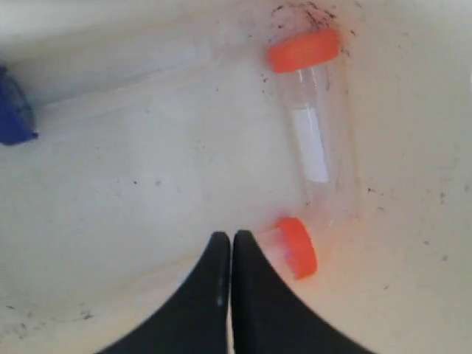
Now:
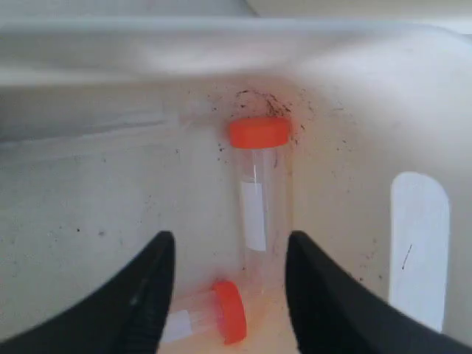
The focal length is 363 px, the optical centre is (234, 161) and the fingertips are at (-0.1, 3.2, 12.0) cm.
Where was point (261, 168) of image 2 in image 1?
[312, 94]
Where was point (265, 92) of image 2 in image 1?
[302, 1]
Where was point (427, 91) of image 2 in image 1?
out of view
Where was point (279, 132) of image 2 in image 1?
[326, 46]
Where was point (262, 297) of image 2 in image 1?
[329, 229]
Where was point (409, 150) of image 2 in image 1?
out of view
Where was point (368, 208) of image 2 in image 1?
[444, 112]
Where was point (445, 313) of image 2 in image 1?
out of view
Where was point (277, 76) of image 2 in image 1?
out of view
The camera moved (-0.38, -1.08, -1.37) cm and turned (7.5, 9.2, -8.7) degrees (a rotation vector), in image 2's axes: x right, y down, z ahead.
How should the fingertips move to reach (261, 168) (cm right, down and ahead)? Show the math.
Match in image 1: (312, 94)
Lens distortion: small
Corrected for the turn = (312, 94) rotated by (-7.5, -9.2, 8.7) degrees = (257, 151)
Shift in y = 151 − 168 = -17 px
Pixels from centre = 151 − 161 = -10 px
Depth = (focal length × move down − pixels from centre × move ahead) ÷ shift = (363 × (-1.08) − (-10) × (-1.37)) ÷ (-17) = (-392.04 − 13.7) ÷ (-17) = -405.74 ÷ (-17) = 23.9 cm
Right of the camera = (x − centre x) × depth ÷ focal length = (261 − 234) × 23.9 ÷ 363 = 1.8 cm
Down from the camera = (y − centre y) × depth ÷ focal length = (168 − 161) × 23.9 ÷ 363 = 0.5 cm
Offset = (right, down, depth) − fingertips = (1.8, 0.5, 23.9) − (-0.1, 3.2, 12.0) = (1.9, -2.7, 11.9) cm
Between the fingers? no
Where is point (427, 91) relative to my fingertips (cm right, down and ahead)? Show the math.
Match in image 1: out of view, so can't triangulate
Depth by eye ≈ 11.8 cm
Right of the camera = (x − centre x) × depth ÷ focal length = (427 − 234) × 11.8 ÷ 363 = 6.3 cm
Down from the camera = (y − centre y) × depth ÷ focal length = (91 − 161) × 11.8 ÷ 363 = -2.3 cm
Offset = (right, down, depth) − fingertips = (6.3, -2.3, 11.8) − (-0.1, 3.2, 12.0) = (6.4, -5.5, -0.2) cm
Between the fingers? no
